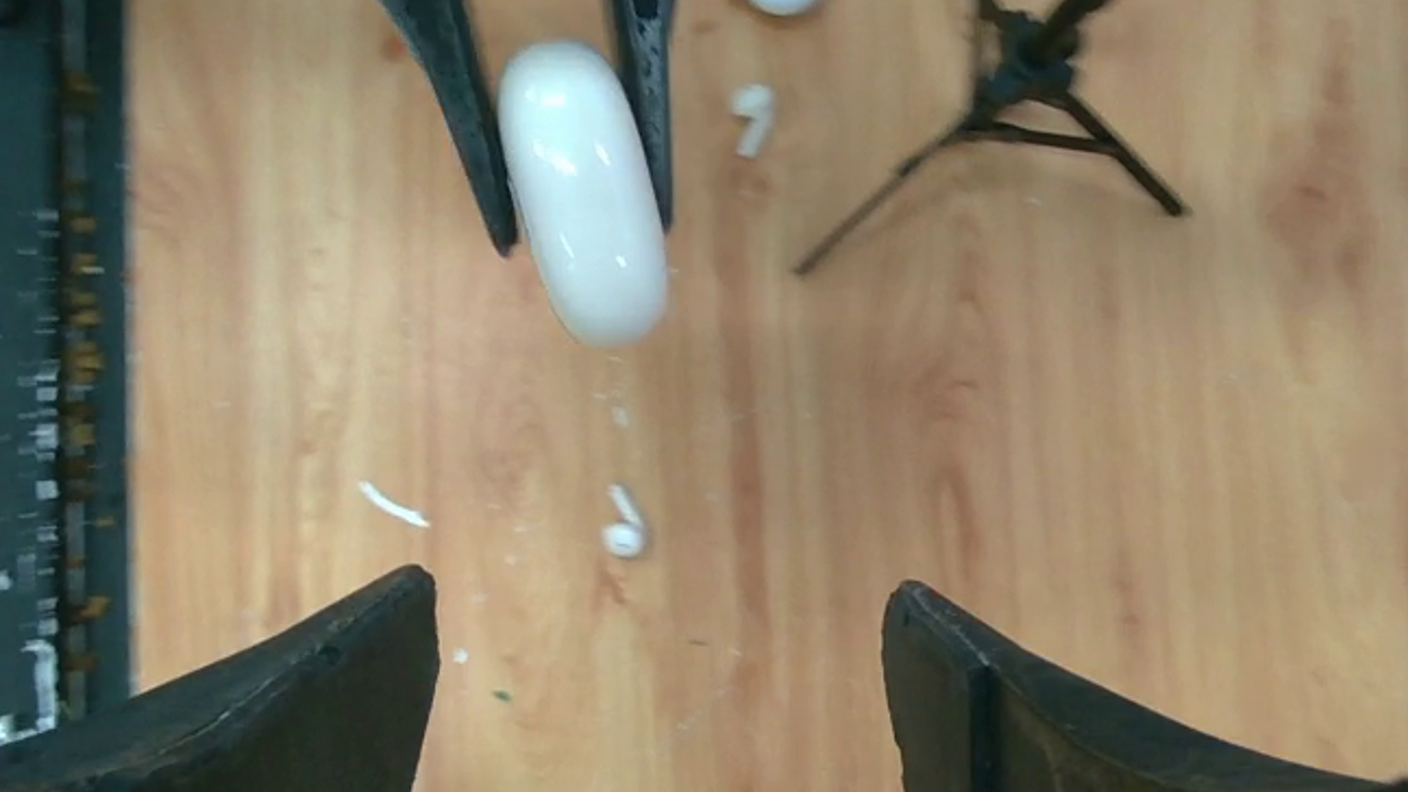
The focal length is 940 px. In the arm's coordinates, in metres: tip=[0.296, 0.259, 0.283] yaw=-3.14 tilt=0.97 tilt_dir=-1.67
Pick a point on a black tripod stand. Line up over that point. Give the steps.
Black tripod stand: pixel (1034, 75)
Spot straight below the gripper: (603, 578)
Gap right in the image ~ 0.166 m
Gap up in the image ~ 0.199 m
Image right, in the arm's axes = (cos(yaw), sin(yaw)) = (cos(-3.14), sin(-3.14)) = (-1.000, -0.002)
Image up, in the arm's axes = (-sin(yaw), cos(yaw)) = (0.002, -1.000)
Move = gap right * image right + gap up * image up = 0.166 * (-1.000, -0.002) + 0.199 * (0.002, -1.000) = (-0.166, -0.199) m
Target = tip + move = (0.296, 0.259) + (-0.166, -0.199) = (0.130, 0.060) m
Length of the move = sqrt((-0.166)**2 + (-0.199)**2) = 0.259 m
Lined up to begin with (within 0.02 m)? 0.259 >= 0.02, so no
